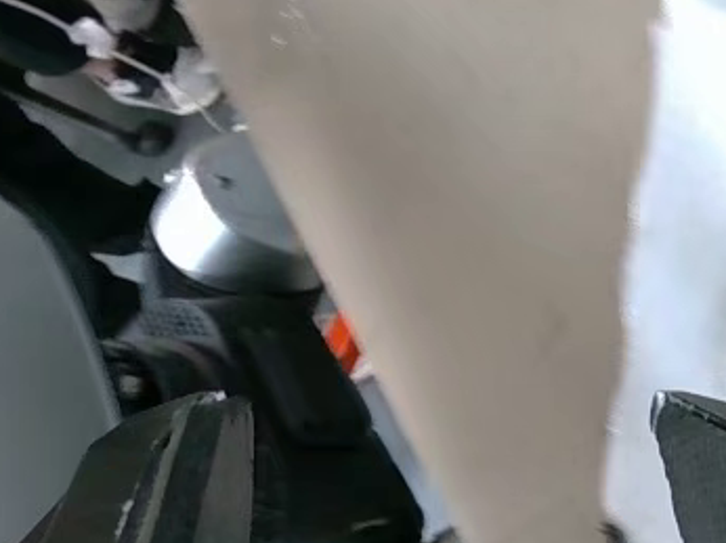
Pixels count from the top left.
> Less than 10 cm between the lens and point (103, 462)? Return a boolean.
true
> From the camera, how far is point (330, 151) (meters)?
I'd say 0.204 m.
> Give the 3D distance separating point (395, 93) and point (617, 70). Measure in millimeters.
It's about 54 mm.
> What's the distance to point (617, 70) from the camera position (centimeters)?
Close to 16.3 cm.
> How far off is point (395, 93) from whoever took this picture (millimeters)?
It's roughly 196 mm from the lens.
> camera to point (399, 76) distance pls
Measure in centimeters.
About 19.6 cm.
